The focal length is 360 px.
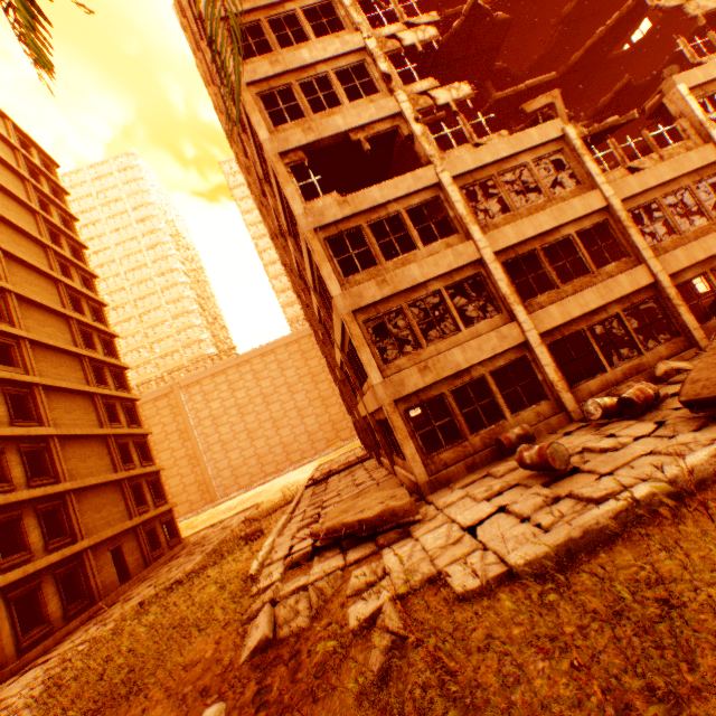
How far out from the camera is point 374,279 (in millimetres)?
11383

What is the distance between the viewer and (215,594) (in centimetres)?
865

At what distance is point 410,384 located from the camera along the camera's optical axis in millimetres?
10648

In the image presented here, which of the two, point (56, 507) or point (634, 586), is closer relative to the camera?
point (634, 586)

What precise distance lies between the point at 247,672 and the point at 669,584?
22.4 ft

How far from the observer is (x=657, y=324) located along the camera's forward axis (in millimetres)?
19828

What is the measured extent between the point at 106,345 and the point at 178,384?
25.1 meters

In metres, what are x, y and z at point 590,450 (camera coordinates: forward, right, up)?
(7.66, 4.97, -1.97)

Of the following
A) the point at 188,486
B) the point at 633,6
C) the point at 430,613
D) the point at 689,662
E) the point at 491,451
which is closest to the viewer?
the point at 689,662

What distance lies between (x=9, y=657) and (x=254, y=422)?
4073 cm

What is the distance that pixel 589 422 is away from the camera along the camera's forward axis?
10.5 metres

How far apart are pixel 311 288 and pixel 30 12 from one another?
555 inches

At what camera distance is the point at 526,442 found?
10039 millimetres

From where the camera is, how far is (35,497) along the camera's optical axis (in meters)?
16.7

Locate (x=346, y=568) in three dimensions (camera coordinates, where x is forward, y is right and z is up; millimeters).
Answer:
(7969, -261, -4694)

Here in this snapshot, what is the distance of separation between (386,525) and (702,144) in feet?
57.0

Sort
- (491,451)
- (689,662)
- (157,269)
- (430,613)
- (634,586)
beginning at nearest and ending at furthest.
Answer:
(689,662), (634,586), (430,613), (491,451), (157,269)

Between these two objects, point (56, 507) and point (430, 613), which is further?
point (56, 507)

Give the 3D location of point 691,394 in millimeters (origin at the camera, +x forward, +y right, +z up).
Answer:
(6715, 6264, -682)

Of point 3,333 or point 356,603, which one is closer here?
point 356,603

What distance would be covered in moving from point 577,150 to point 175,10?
37951mm

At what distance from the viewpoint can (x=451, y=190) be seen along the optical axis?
11.9 meters

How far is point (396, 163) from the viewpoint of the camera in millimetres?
20734
